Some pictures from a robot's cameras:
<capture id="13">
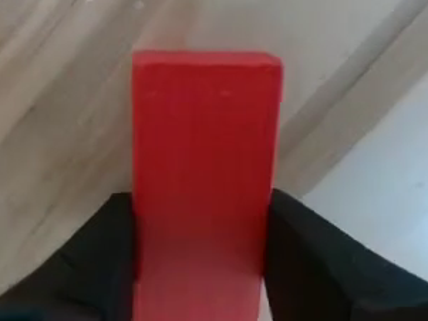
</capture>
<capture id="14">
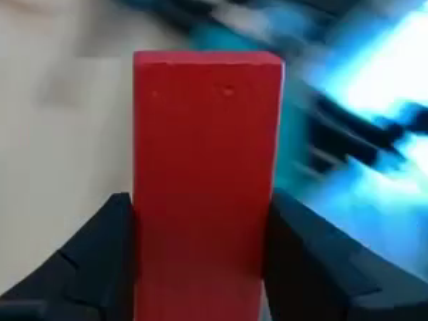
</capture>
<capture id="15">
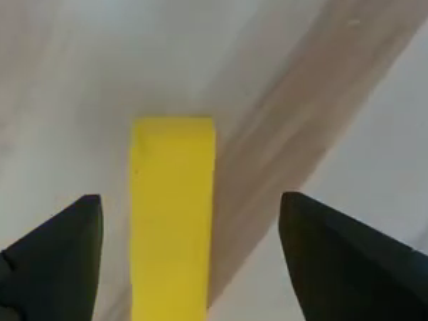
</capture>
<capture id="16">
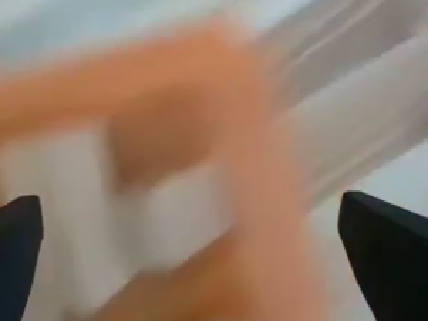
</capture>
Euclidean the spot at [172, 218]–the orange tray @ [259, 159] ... 4.6 cm
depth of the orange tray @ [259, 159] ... 20.7 cm
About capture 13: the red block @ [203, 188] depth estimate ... 9.4 cm
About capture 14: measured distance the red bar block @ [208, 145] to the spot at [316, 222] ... 2.5 cm
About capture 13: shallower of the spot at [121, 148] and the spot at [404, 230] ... the spot at [121, 148]
